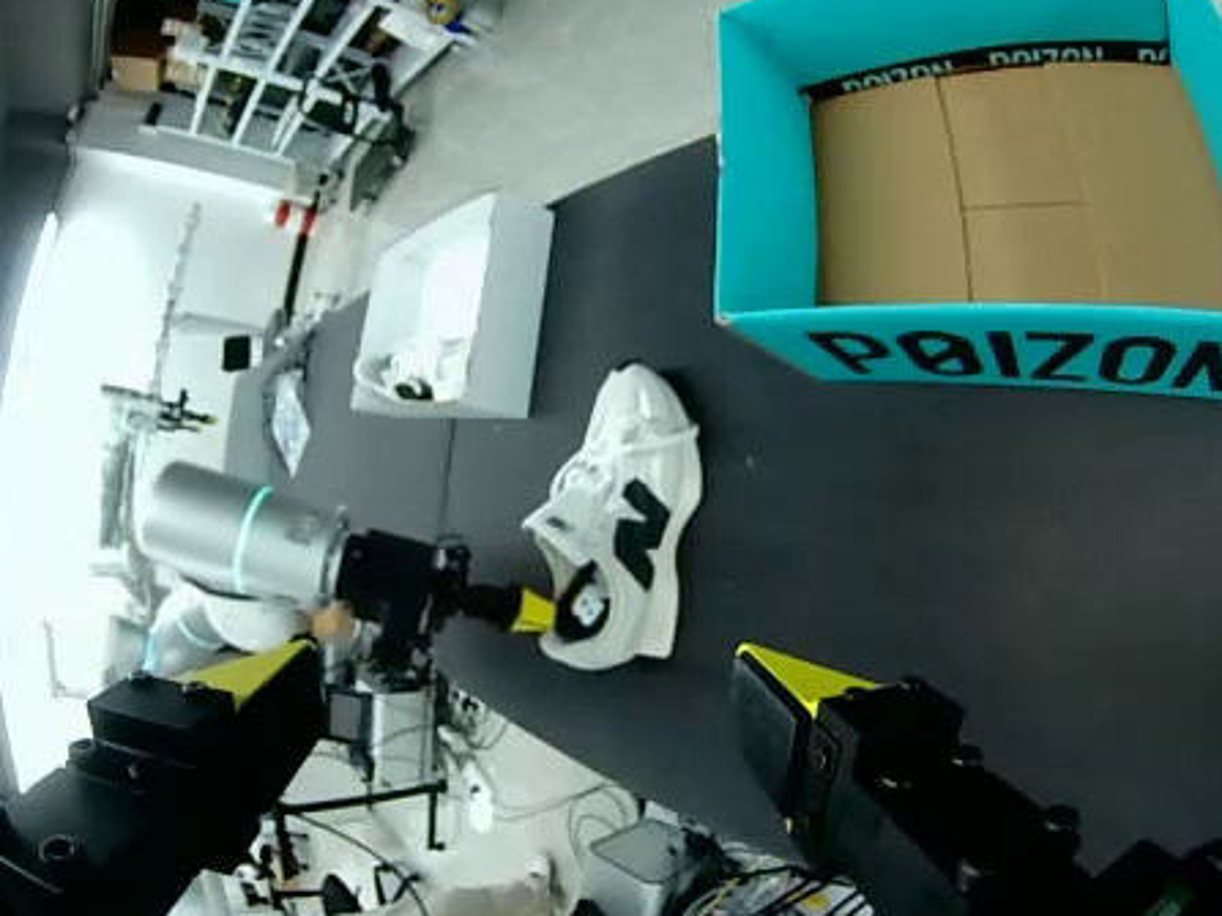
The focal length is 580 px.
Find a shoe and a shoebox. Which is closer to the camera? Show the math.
Shoe: pixel (624, 496), depth ~ 50.4 cm
Shoebox: pixel (917, 195), depth ~ 36.1 cm
Depths: 36.1 < 50.4
Closer: shoebox
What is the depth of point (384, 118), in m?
3.574
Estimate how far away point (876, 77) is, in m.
0.371
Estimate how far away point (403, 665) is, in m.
0.432
